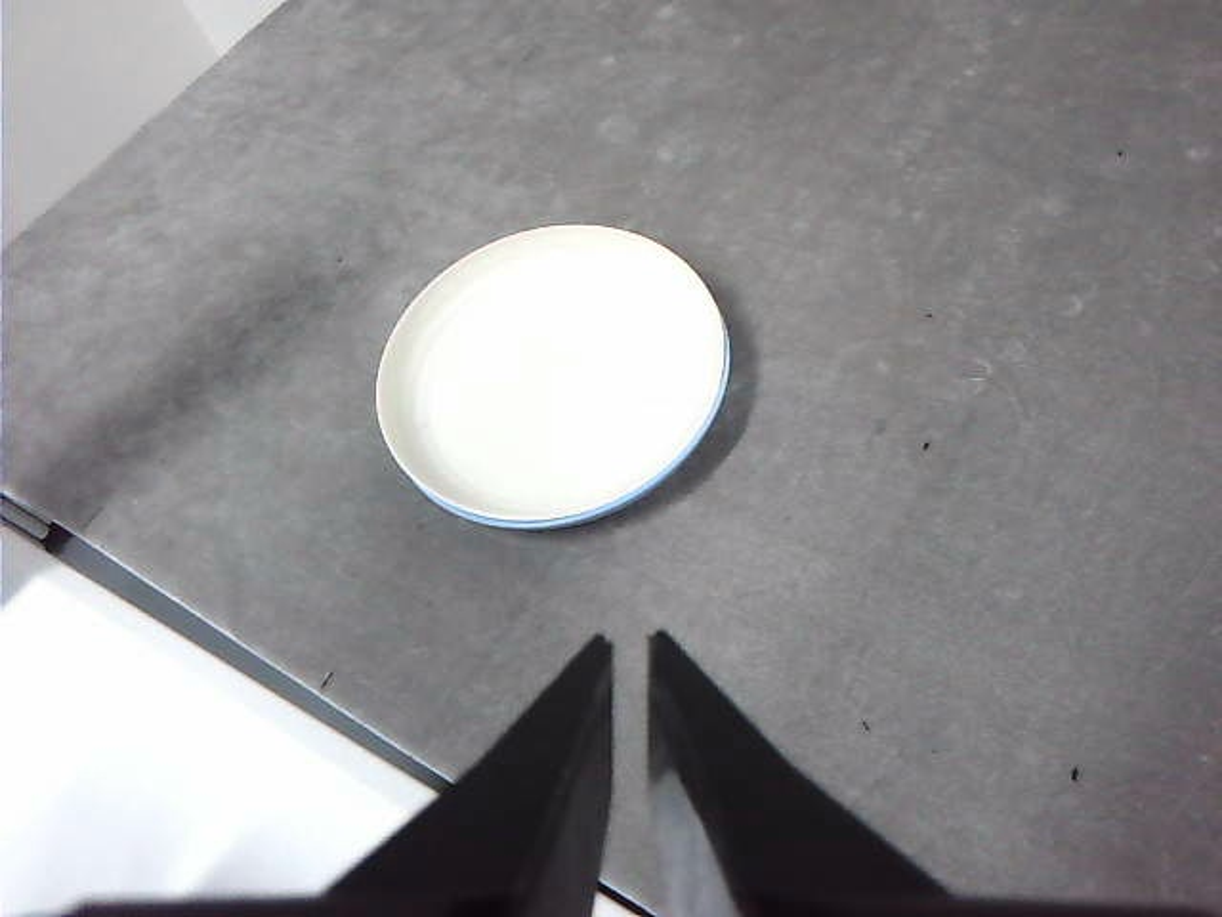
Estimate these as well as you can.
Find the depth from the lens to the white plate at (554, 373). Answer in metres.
0.511
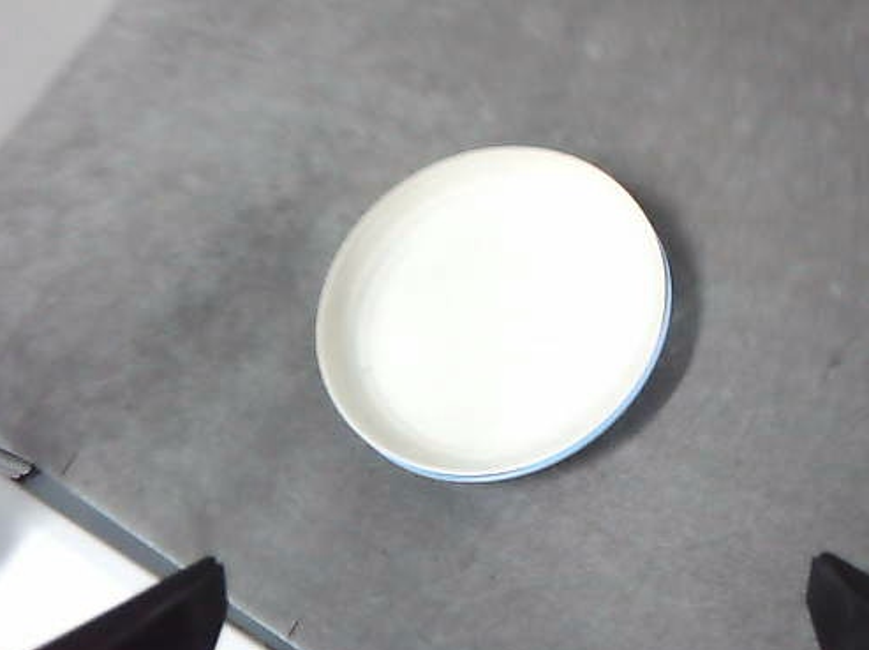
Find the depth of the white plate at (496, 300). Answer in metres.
0.466
